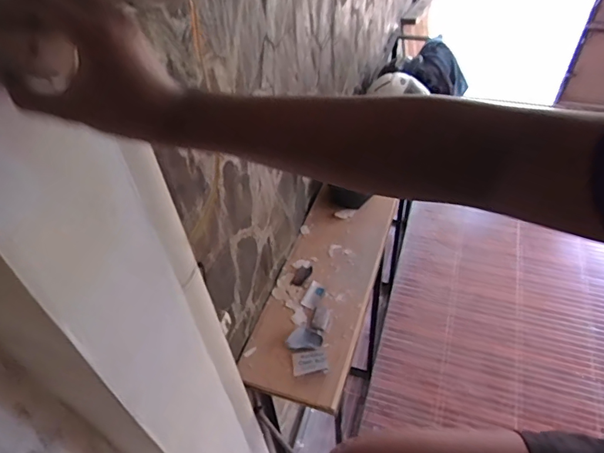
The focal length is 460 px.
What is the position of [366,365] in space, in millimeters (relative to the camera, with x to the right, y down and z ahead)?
(354, 764, 2523)

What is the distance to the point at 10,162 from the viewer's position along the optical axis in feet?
1.141

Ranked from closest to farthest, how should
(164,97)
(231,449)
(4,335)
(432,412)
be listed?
(164,97) → (4,335) → (231,449) → (432,412)

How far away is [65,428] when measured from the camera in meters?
0.705

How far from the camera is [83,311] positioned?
460 mm

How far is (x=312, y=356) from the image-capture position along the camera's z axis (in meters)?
1.317

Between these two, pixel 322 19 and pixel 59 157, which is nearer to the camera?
pixel 59 157

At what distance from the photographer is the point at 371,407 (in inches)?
94.43

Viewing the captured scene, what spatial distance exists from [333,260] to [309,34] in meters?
0.726

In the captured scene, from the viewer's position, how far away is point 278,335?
137.1 cm

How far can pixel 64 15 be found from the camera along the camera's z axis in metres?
0.279

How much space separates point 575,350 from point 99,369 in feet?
8.761

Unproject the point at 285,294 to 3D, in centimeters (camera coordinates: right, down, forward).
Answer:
(-5.2, 22.1, 147.9)

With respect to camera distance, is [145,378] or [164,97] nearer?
[164,97]

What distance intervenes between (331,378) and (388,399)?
131.7 cm

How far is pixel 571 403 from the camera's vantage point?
2.348 meters

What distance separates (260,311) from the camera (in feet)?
4.642

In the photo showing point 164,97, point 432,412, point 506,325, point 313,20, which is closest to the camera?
point 164,97

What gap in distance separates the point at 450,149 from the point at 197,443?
2.404 feet

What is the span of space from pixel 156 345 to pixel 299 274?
93.4 centimetres

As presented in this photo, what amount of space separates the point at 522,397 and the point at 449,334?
48.9cm

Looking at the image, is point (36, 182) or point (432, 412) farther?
point (432, 412)

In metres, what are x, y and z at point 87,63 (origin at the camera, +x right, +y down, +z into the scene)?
(-0.139, -0.106, 0.298)
